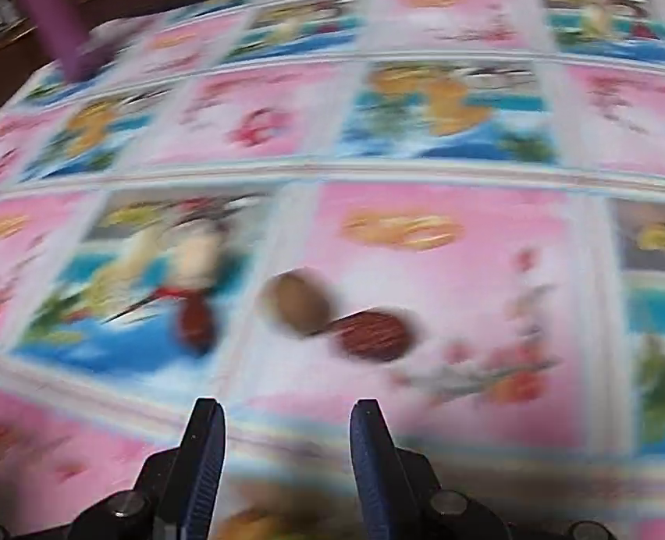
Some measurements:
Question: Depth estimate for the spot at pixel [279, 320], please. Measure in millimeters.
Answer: 187 millimeters, roughly.

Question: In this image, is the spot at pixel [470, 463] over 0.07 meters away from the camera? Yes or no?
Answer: yes

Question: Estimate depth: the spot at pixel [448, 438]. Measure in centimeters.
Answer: 15.2 centimeters.

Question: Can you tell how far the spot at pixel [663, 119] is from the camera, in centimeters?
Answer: Depth: 24.1 centimeters.

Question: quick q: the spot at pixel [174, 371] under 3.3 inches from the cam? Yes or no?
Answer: no

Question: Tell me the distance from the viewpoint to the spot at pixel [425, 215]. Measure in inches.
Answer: 8.7 inches from the camera.

